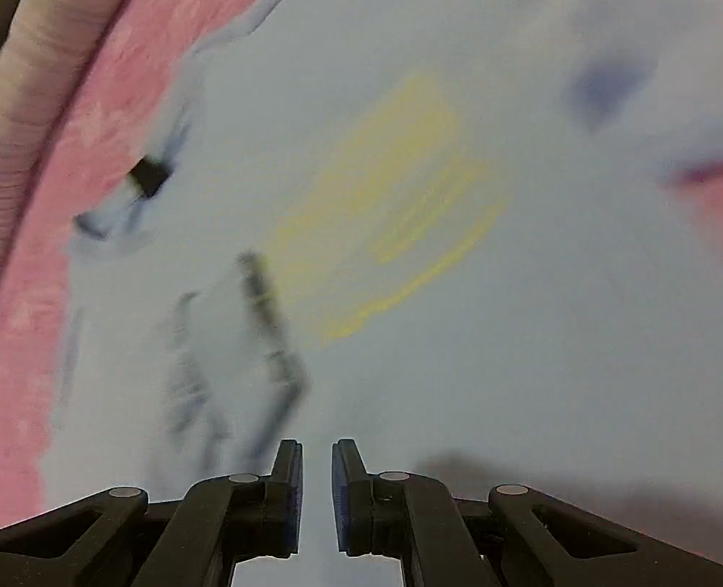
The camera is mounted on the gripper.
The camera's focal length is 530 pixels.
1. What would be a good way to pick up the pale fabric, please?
Pinch a fold gently, then lift slowly.
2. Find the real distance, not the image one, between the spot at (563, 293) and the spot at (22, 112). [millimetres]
about 563 millimetres
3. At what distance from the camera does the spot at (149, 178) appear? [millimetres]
about 339 millimetres
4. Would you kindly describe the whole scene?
A pale bluish fabric item with yellow streaks and some dark marks is spread over a pink patterned surface. The two dark jaws of a gripper reach in from the bottom edge, and a beige form is visible at the upper left. The picture is somewhat blurry.
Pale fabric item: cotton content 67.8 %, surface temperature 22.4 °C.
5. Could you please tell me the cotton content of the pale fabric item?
67.8 %
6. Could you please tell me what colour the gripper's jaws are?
Black.
